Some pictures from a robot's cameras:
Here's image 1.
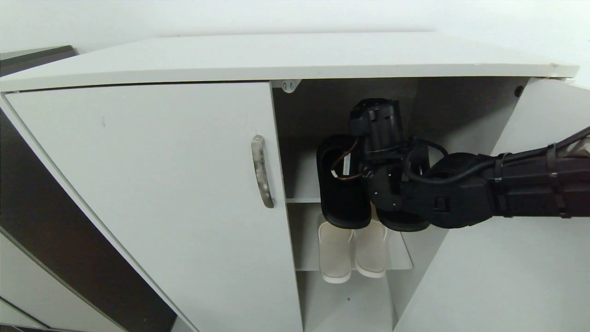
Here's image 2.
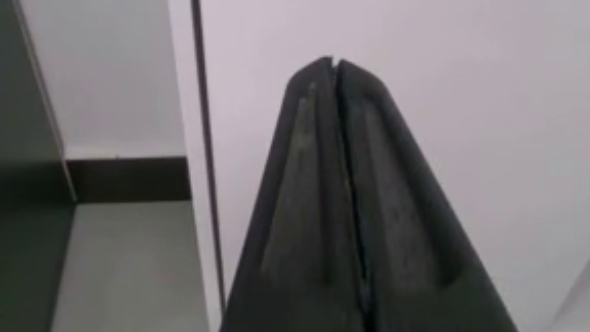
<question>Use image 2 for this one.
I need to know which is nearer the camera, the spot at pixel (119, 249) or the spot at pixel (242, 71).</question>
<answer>the spot at pixel (242, 71)</answer>
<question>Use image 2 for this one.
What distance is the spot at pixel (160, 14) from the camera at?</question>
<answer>22.1 inches</answer>
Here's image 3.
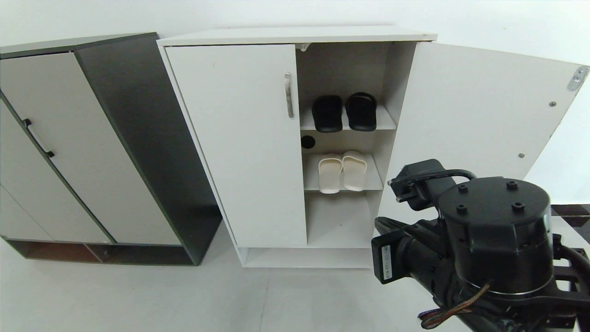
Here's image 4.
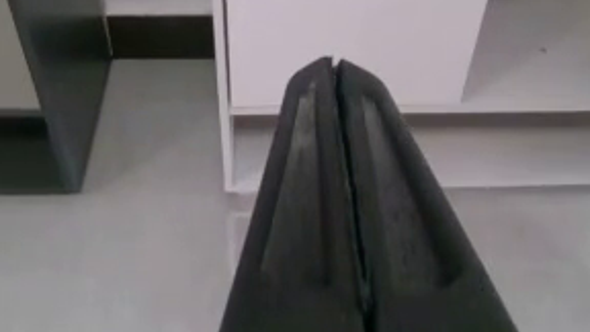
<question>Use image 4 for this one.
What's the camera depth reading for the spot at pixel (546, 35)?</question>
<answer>30.0 inches</answer>
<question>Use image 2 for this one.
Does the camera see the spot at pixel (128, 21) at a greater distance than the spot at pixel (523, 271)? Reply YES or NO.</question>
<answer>YES</answer>
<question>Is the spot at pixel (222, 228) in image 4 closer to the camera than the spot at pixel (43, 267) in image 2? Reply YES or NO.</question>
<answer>NO</answer>
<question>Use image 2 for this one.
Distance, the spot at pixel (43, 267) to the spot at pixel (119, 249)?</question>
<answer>3.6 inches</answer>
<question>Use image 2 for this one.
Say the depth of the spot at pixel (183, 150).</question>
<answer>27.0 inches</answer>
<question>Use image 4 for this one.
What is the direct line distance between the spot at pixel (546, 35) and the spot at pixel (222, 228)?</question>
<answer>16.6 inches</answer>
